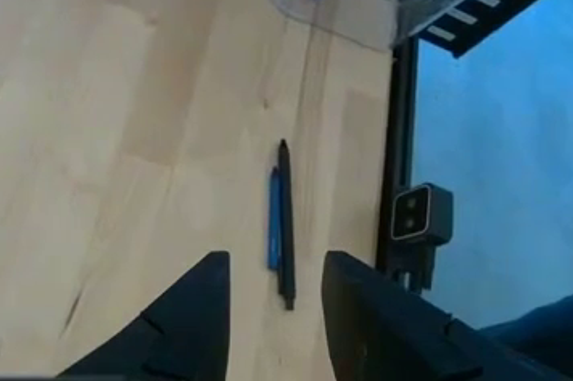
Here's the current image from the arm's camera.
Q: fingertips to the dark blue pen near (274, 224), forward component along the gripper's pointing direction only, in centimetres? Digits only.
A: 29.6
